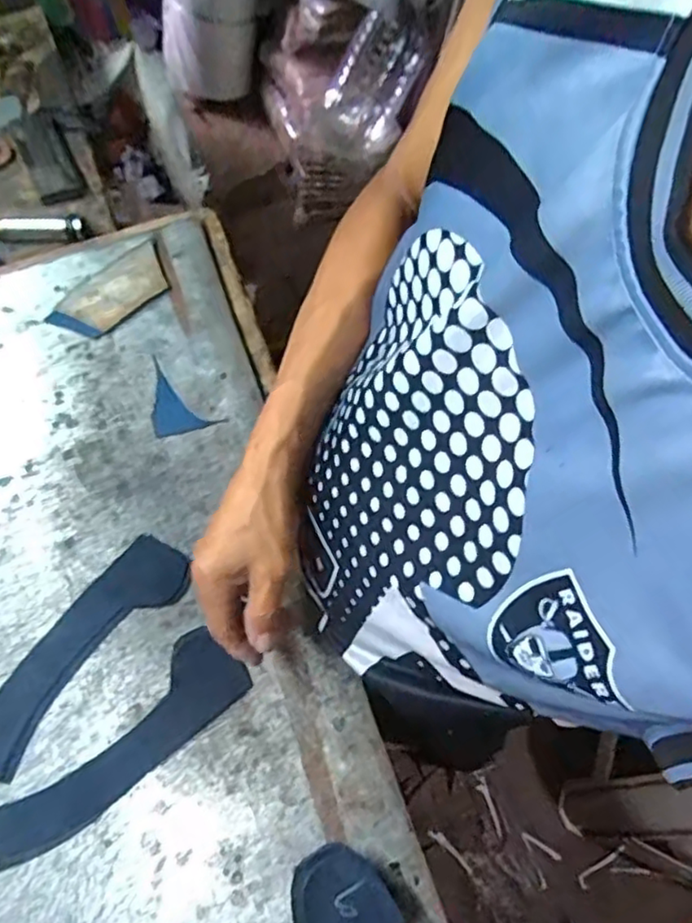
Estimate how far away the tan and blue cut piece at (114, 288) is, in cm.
64.8
